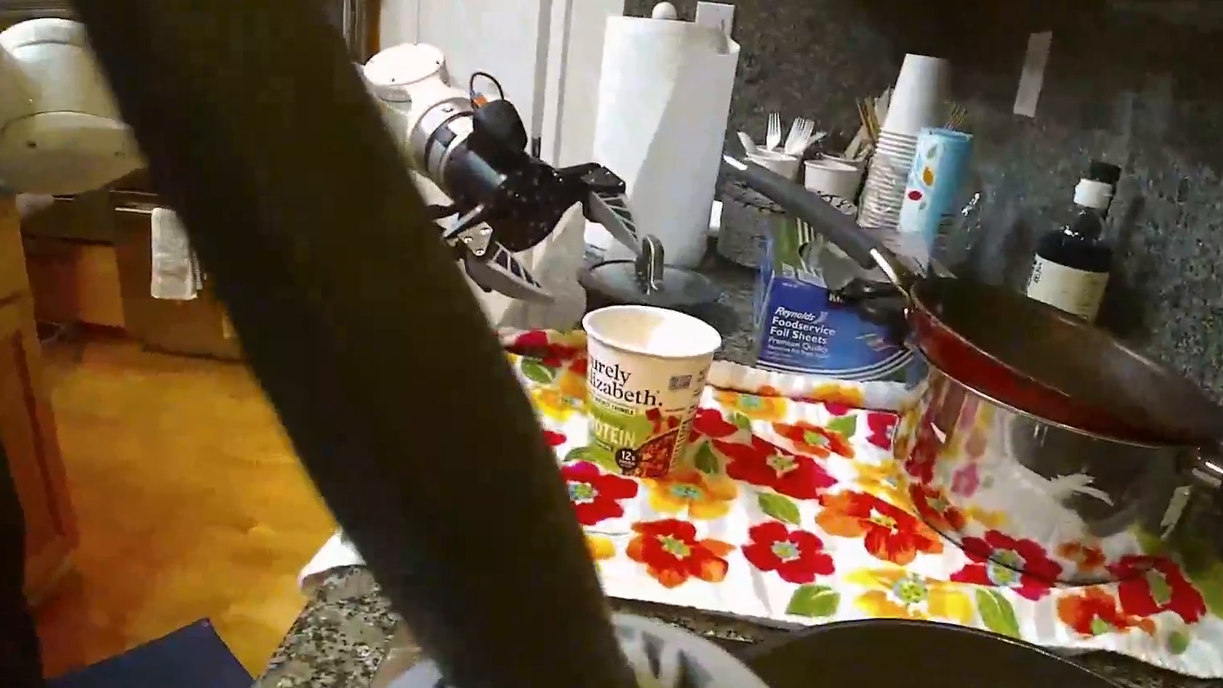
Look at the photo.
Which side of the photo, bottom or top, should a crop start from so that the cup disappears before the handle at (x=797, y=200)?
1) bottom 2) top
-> 1
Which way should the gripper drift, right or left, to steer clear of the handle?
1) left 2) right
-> 1
